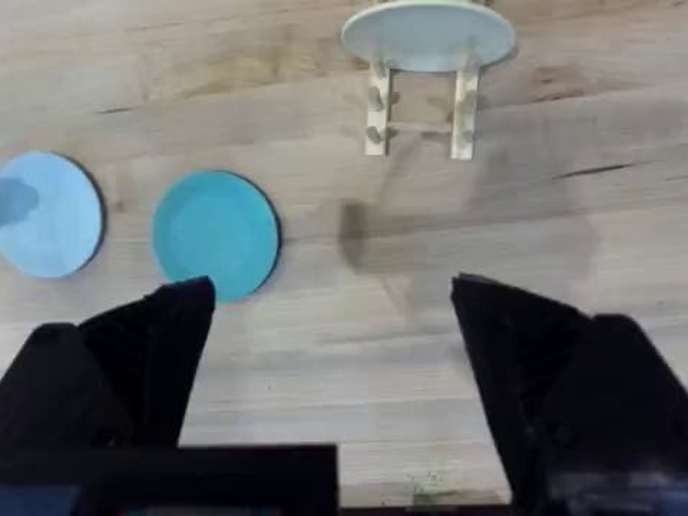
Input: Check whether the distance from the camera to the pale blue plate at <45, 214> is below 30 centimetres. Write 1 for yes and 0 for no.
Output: 0
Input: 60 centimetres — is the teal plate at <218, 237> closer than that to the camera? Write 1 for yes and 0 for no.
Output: 1
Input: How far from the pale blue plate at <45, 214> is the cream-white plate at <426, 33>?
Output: 37.3 centimetres
